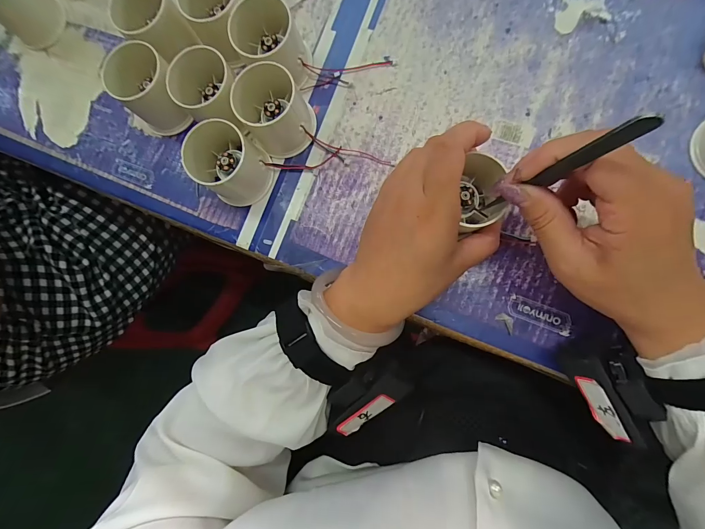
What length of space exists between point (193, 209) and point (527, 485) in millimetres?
330

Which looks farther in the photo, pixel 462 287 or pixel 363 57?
pixel 363 57

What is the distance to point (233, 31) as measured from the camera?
0.260m

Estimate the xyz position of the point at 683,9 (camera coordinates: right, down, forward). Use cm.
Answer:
(25.6, -19.7, 26.2)

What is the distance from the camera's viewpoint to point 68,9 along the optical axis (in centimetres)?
33.7

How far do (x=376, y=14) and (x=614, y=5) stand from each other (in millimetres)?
190

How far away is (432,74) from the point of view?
28.6cm

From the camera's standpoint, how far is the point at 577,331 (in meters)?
0.250

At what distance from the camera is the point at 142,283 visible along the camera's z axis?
0.510 metres

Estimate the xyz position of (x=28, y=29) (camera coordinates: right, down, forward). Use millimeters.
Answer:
(-320, -231, 329)

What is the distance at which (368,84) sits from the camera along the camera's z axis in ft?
0.960

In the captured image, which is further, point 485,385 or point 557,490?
point 485,385

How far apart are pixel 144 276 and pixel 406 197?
18.20 inches

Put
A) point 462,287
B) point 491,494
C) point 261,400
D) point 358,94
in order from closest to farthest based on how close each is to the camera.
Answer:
point 491,494
point 261,400
point 462,287
point 358,94

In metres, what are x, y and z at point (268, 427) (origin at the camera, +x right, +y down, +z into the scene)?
(-0.059, 0.114, 0.231)

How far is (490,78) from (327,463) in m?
0.361

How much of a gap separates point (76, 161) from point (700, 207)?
1.745 ft

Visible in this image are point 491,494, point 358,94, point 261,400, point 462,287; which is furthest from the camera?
point 358,94

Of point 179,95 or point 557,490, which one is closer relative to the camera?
point 557,490

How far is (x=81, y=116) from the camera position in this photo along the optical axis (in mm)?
326

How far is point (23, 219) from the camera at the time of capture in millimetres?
442

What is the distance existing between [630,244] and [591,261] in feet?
0.068

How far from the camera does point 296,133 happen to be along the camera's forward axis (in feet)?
0.901
